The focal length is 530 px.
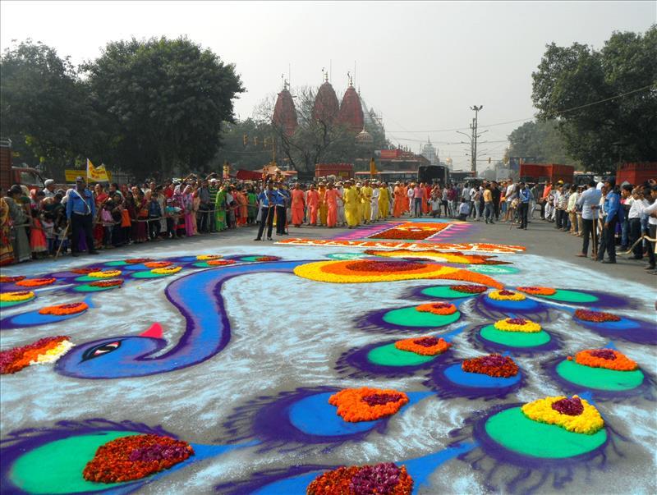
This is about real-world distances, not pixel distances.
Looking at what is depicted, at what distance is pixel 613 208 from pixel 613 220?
28 centimetres

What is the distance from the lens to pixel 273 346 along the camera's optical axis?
5.45 meters

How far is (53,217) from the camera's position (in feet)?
36.9

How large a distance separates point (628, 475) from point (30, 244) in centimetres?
1099

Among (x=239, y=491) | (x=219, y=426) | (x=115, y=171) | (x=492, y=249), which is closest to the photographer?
(x=239, y=491)

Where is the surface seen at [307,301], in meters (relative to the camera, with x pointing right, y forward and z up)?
(-0.28, 7.19, -0.73)

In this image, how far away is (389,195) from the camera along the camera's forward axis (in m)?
24.5

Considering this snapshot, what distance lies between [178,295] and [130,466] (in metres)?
4.32

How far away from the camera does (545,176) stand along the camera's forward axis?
3700cm

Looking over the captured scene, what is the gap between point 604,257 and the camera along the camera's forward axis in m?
11.1

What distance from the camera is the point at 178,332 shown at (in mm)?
5945

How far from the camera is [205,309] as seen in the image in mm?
6840

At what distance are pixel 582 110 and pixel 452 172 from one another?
3032cm

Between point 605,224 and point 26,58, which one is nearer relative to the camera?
point 605,224

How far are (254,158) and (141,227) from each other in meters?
53.7

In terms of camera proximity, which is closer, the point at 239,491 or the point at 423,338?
the point at 239,491

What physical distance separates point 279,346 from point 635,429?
10.4ft

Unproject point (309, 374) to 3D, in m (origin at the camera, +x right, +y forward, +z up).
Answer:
(-0.17, 4.70, -1.12)

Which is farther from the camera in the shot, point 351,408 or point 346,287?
point 346,287

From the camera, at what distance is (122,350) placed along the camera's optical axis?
5414 millimetres

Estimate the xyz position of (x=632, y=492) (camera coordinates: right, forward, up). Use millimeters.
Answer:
(1696, 2965, -1369)

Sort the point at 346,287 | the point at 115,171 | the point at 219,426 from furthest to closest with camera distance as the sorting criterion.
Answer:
the point at 115,171, the point at 346,287, the point at 219,426

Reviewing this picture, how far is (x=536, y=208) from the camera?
1281 inches
